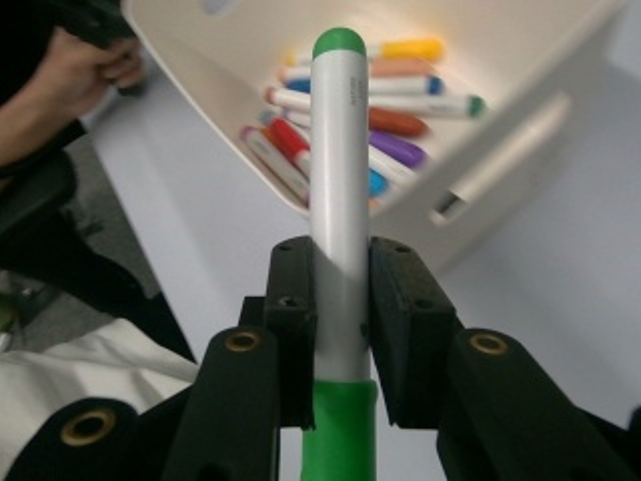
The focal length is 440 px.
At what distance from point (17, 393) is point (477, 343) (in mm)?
444

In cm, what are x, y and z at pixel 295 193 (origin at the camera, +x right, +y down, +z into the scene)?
(-2.0, -3.6, 33.5)

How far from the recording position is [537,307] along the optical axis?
0.27 metres

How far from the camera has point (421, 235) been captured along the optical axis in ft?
0.71

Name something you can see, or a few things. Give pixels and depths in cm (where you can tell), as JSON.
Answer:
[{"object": "green marker", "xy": [343, 181], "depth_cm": 9.6}, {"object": "bin", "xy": [521, 141]}]

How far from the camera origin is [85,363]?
1.415 feet

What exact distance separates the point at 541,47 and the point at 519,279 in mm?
146

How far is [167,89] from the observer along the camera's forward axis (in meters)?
0.47

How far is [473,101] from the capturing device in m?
0.32

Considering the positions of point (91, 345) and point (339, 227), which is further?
point (91, 345)

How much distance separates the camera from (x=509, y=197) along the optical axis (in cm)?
26.1

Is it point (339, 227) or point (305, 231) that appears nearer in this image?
point (339, 227)

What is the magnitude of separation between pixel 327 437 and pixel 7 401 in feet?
1.34

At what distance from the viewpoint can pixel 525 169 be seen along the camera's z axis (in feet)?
0.80

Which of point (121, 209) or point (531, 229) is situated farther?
point (121, 209)

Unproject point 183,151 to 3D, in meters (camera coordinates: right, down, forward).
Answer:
(-0.136, -0.088, 0.424)

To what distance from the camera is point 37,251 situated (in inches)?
19.29

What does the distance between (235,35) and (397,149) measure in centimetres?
16.5
